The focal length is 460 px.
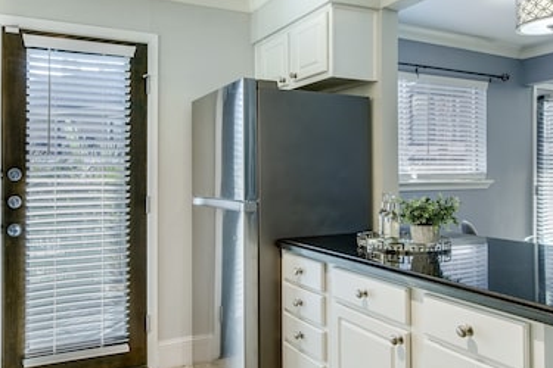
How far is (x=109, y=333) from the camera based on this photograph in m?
2.70

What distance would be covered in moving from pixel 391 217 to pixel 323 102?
2.33ft

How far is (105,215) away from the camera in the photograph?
105 inches

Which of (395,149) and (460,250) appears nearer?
(460,250)

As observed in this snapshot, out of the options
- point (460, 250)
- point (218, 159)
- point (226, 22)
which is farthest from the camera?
point (226, 22)

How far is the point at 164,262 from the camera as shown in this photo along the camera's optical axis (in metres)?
2.86

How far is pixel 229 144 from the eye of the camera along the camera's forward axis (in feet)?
7.86

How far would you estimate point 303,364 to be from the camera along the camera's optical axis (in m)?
2.18

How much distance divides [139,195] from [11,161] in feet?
2.47

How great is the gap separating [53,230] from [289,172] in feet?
4.54

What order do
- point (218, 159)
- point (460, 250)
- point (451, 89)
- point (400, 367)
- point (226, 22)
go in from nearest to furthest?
point (400, 367) < point (460, 250) < point (218, 159) < point (226, 22) < point (451, 89)

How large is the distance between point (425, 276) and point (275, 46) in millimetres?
1901

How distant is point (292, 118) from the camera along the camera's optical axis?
2324mm

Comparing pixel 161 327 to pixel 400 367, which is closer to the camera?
pixel 400 367

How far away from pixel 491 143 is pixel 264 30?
8.30ft

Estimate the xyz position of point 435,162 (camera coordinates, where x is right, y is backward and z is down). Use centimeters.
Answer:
(131, -408, -19)

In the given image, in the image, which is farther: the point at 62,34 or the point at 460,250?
the point at 62,34

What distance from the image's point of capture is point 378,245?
2.01 meters

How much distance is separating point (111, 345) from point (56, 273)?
1.84ft

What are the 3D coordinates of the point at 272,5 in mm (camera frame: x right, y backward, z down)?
(-38, -2944, -1147)

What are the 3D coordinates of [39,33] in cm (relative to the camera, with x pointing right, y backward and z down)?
(-136, -247, -87)

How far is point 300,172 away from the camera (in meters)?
2.35

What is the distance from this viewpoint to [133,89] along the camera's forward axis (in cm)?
274
